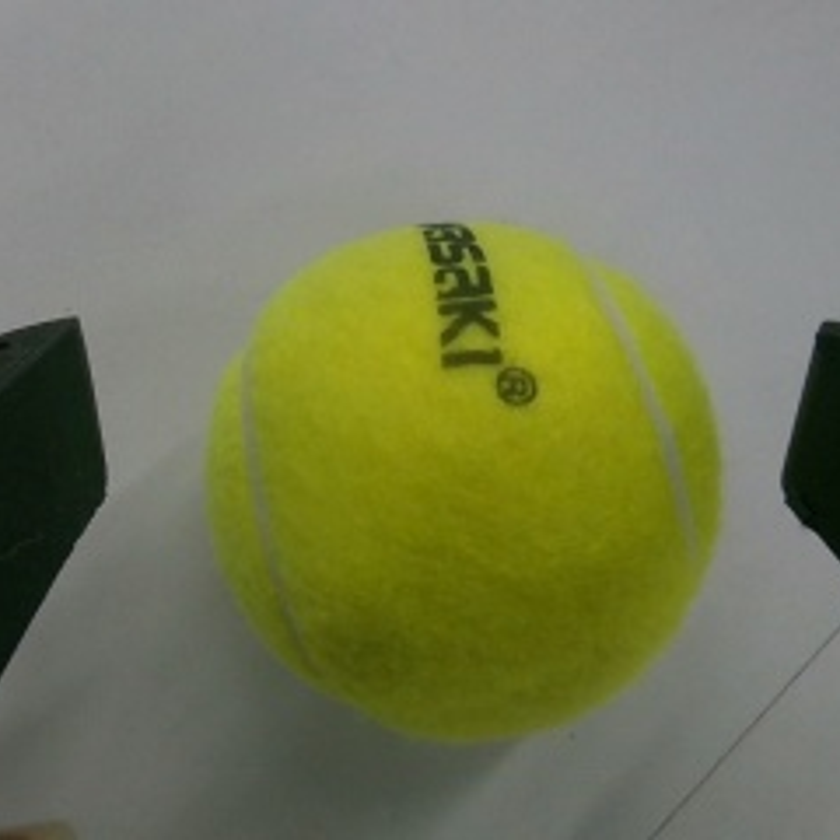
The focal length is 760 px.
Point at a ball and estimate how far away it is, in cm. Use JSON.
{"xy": [460, 477], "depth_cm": 7.1}
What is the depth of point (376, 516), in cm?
7.2
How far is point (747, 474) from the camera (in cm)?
14.7
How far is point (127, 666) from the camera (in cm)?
11.8
